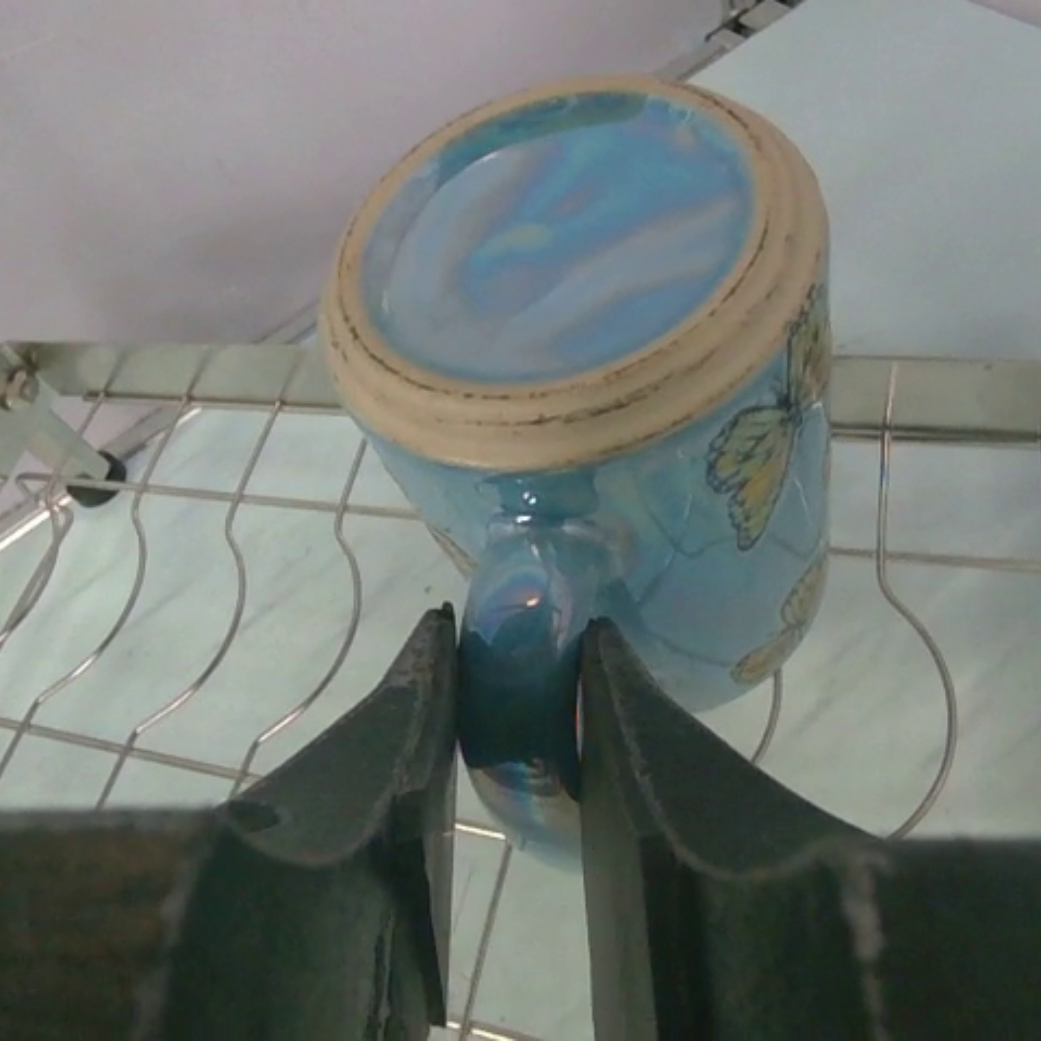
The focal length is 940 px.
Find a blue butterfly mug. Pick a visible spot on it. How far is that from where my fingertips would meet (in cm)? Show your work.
Where the fingertips would meet: pixel (524, 627), depth ≈ 14.9 cm
Blue butterfly mug: pixel (575, 313), depth ≈ 13.7 cm
Ahead = object depth - fingertip depth = 13.7 - 14.9 = -1.2 cm
Right of the fingertips ≈ 0.8 cm
Down from the fingertips ≈ -4.7 cm
Total distance = sqrt(ahead^2 + right^2 + down^2) = sqrt((-1.2)^2 + 0.8^2 + (-4.7)^2) = 4.9 cm
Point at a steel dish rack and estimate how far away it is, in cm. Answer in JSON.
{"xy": [96, 651], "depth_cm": 33.0}
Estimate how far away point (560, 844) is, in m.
0.14
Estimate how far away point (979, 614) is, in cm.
26.2
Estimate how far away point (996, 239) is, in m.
0.33
